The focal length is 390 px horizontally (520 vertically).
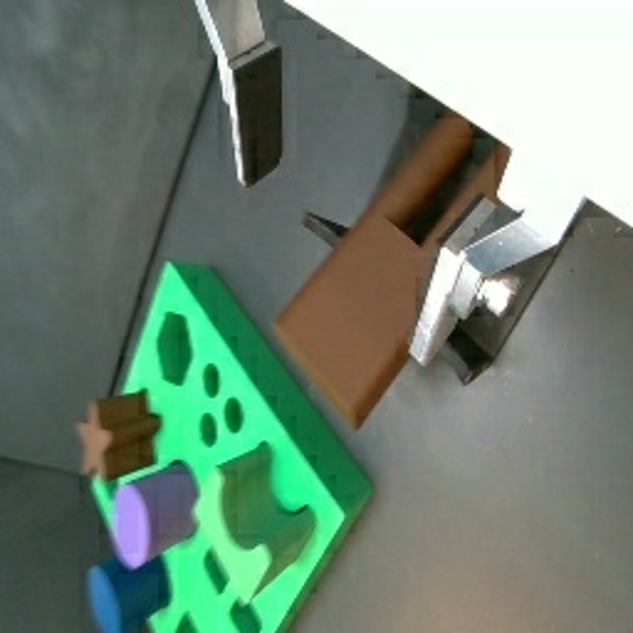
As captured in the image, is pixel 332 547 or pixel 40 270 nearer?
pixel 332 547

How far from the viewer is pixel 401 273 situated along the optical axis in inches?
7.96

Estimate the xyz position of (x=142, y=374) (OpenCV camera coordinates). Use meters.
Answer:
(-0.163, 0.041, 0.377)

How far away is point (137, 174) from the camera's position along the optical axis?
40.4 centimetres

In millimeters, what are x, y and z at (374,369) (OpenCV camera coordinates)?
(31, 18, 186)

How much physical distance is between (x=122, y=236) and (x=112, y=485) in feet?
0.67

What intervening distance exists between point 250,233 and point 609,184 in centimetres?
32.4

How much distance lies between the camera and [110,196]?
0.41 meters

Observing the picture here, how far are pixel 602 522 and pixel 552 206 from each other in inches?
8.03

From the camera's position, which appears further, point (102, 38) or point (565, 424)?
point (102, 38)

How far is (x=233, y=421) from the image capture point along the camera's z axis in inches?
12.64

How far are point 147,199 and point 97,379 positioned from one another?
0.623ft

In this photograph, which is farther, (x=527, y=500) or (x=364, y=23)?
(x=527, y=500)

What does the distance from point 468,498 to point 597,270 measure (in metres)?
0.13

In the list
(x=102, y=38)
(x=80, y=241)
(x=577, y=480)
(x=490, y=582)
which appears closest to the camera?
(x=577, y=480)

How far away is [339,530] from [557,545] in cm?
13.4

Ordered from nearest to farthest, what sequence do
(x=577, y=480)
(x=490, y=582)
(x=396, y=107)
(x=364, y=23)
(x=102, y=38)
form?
(x=364, y=23), (x=577, y=480), (x=490, y=582), (x=396, y=107), (x=102, y=38)

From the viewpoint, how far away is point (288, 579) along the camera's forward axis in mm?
282

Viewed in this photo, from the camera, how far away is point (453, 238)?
0.345ft

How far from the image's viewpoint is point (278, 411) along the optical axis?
29.3cm

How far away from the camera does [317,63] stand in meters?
0.32

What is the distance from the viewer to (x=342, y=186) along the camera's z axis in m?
0.31

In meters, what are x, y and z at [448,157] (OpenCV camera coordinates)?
(0.083, -0.073, 0.231)
